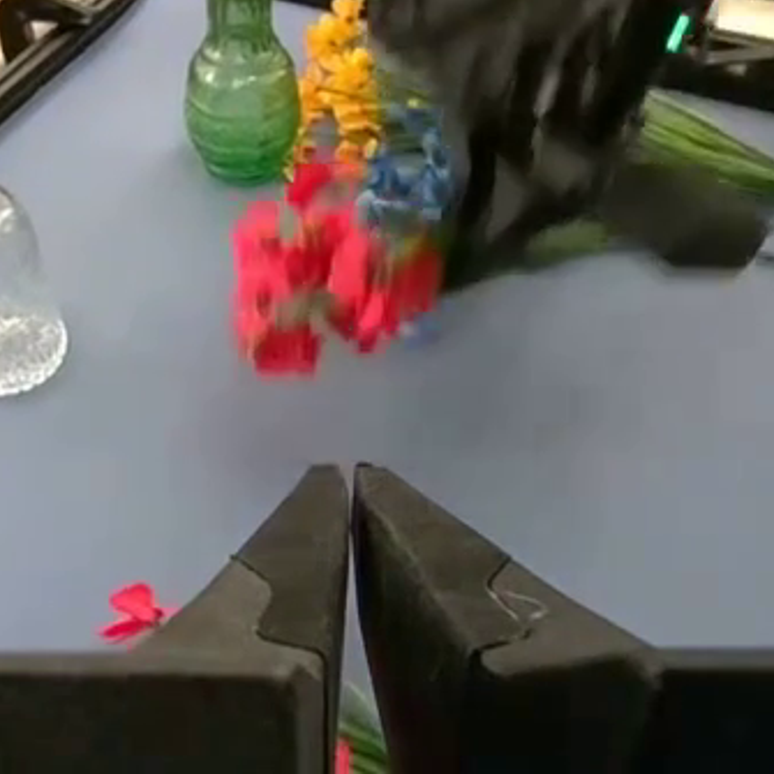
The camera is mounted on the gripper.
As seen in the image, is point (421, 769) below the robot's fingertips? Yes.
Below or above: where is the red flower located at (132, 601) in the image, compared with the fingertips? In the image, the red flower located at (132, 601) is below the fingertips.
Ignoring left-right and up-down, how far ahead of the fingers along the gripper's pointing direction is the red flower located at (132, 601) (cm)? That'd be 13.1 centimetres.
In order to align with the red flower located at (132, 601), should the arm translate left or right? Left, as far as I can tell.
